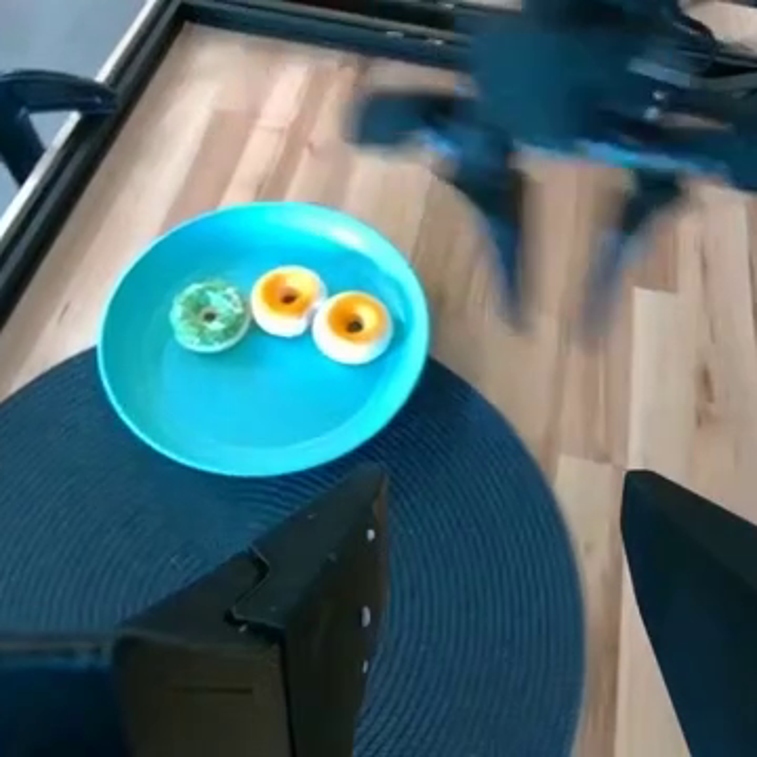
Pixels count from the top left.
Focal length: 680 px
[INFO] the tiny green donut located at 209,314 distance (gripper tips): 37.4 cm
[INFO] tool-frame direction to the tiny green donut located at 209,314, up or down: Down
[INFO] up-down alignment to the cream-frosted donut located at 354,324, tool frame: 6.0 cm down
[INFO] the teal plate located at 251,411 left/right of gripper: Left
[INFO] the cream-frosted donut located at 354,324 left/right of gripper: Left
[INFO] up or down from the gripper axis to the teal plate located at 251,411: Down
